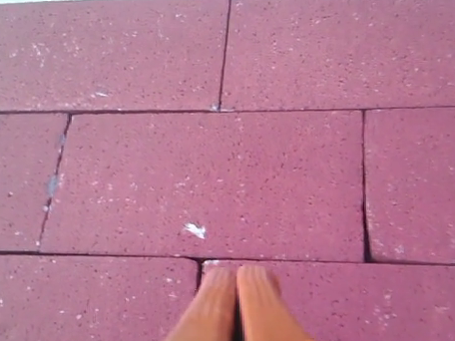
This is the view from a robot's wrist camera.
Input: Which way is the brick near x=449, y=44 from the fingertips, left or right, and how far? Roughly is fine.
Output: 16 centimeters right
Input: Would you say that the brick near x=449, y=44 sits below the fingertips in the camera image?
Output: no
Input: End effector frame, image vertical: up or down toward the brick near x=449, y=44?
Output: up
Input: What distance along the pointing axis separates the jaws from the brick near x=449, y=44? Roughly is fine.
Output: 29 centimeters
